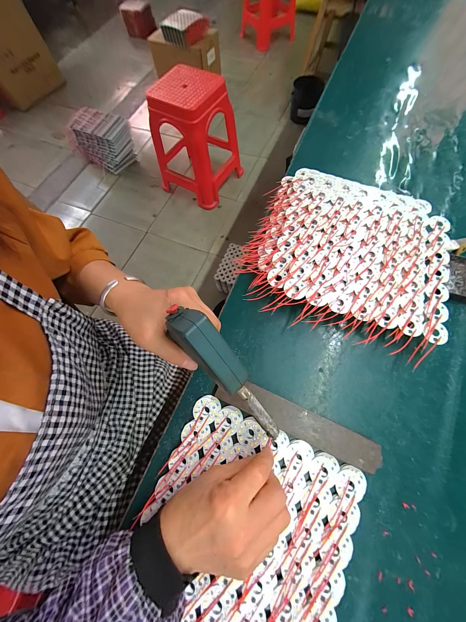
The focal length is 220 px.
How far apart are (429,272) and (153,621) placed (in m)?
0.474

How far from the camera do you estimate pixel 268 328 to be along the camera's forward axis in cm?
32.4

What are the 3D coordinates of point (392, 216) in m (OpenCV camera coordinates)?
(0.250, -0.149, 0.348)

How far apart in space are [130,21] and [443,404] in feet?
8.873

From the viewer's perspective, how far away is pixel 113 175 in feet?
4.300

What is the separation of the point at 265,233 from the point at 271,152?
48.53 inches

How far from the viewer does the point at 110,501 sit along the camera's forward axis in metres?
0.323

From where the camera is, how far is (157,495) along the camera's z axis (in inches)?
9.91

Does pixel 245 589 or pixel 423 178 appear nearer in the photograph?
pixel 245 589

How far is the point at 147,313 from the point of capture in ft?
0.752

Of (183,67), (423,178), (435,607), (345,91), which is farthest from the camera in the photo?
(183,67)

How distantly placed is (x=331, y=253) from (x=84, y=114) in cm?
159.9

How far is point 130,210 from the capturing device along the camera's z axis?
4.135 ft

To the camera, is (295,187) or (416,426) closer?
(416,426)

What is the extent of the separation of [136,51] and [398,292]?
2.440 m

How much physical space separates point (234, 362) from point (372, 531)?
0.248m

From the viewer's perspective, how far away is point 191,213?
1221mm

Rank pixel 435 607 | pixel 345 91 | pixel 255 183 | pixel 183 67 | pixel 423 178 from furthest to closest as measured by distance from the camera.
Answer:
pixel 255 183
pixel 183 67
pixel 345 91
pixel 423 178
pixel 435 607

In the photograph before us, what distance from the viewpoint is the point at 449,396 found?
0.282 meters

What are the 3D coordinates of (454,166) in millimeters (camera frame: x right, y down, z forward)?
(408, -266, 409)

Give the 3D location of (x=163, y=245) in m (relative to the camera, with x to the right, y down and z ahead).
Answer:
(-0.372, -0.351, 1.189)

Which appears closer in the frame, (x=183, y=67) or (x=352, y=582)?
(x=352, y=582)

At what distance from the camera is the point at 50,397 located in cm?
21.1
